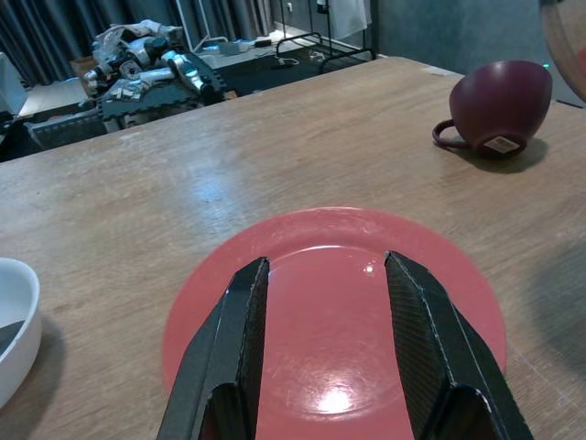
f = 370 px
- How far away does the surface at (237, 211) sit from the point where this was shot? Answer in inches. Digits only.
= 14
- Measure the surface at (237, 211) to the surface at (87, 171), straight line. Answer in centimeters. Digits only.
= 25
